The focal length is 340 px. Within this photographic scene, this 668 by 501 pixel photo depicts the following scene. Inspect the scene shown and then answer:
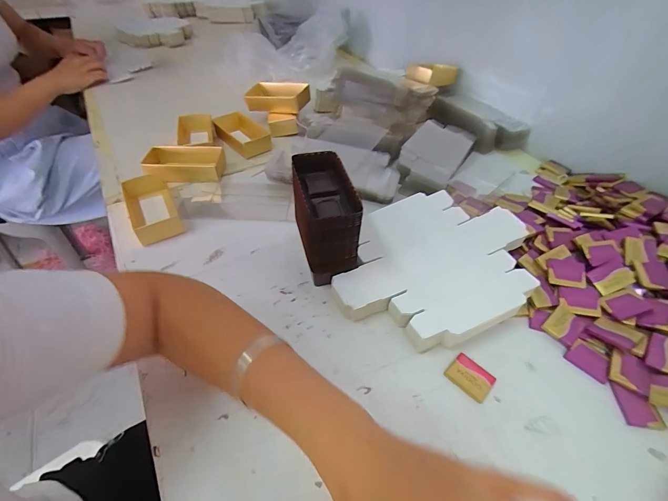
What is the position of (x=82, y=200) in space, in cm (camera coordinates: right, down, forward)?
(-65.1, -12.9, 86.8)

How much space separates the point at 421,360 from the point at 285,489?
16.8 cm

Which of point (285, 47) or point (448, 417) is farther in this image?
point (285, 47)

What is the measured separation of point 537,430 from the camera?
0.301 meters

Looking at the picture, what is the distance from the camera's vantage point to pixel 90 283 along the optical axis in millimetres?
237

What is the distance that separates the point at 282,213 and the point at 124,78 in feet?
2.178

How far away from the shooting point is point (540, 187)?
0.548 meters

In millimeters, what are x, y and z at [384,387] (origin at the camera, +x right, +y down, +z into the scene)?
(49, 132, 325)

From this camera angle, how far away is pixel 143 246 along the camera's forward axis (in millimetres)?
439

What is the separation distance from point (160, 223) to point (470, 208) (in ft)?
1.433

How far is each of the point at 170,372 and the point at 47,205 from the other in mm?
795

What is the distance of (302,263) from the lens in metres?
0.425

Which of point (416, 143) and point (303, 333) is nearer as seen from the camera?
point (303, 333)

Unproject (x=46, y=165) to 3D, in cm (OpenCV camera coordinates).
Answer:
(-72.5, -21.4, 84.6)

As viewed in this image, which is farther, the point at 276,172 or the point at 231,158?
the point at 231,158

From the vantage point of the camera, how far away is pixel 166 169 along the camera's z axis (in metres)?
0.525

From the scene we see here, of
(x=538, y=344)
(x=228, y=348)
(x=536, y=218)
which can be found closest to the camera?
(x=228, y=348)

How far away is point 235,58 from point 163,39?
317 mm

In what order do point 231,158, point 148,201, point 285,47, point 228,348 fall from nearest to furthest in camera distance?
point 228,348
point 148,201
point 231,158
point 285,47

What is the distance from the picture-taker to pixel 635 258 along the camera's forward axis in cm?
39.5

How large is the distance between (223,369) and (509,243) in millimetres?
354

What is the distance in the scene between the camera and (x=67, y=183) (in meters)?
0.857

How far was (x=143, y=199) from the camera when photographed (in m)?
0.507
